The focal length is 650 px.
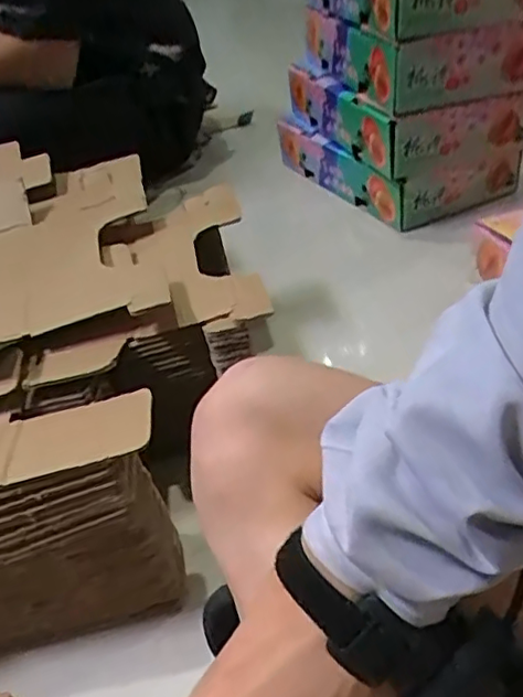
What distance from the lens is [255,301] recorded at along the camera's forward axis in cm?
61.4

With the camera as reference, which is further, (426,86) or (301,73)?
(301,73)

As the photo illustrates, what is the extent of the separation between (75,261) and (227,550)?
58.3 cm

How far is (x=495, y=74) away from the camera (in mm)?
943

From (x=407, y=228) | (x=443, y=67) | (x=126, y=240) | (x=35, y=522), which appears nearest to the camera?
(x=35, y=522)

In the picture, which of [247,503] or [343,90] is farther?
[343,90]

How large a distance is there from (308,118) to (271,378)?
0.999 meters

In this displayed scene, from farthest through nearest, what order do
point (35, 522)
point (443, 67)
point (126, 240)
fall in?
1. point (443, 67)
2. point (126, 240)
3. point (35, 522)

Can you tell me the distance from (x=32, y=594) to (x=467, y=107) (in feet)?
2.842

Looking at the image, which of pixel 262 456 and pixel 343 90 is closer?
pixel 262 456

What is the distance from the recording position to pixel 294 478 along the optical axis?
37.7cm

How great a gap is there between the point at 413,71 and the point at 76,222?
1.664 ft

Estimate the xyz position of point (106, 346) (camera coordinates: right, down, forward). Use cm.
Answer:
(-14.4, -0.1, 61.2)

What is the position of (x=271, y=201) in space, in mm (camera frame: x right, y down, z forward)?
(20, -274, 1216)

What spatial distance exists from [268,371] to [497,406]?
0.180 meters

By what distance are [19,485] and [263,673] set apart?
217 millimetres

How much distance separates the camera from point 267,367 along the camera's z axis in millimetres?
403

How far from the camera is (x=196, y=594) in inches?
21.77

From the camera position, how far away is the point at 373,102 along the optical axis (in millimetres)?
997

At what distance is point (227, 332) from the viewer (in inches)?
22.79

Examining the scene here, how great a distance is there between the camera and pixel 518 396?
239 millimetres

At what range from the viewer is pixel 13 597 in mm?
488

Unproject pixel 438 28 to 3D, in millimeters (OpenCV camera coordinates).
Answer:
(241, -437, 884)
